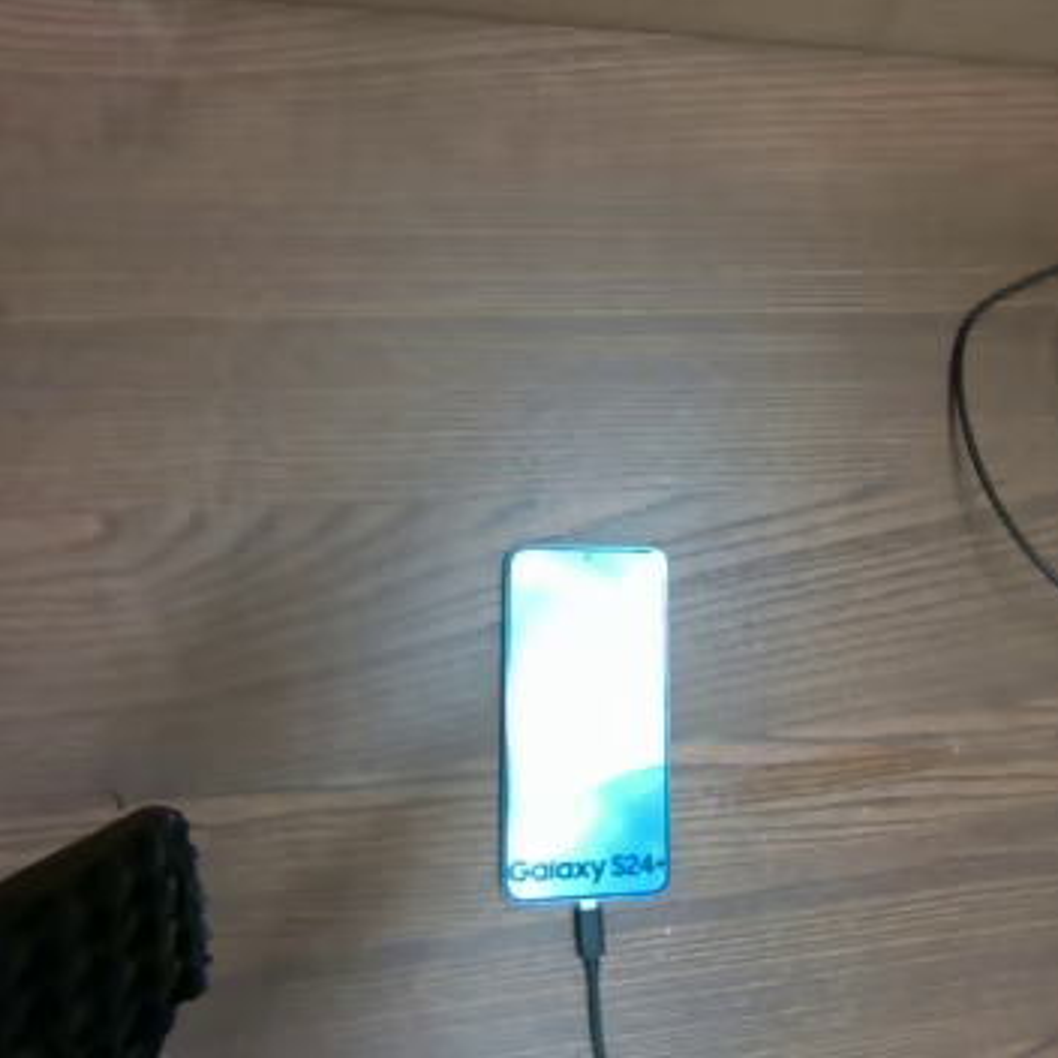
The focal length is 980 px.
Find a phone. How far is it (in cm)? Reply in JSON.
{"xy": [587, 593], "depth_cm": 45.7}
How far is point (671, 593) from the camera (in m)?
0.48
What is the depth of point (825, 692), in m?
0.49
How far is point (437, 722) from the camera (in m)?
0.44
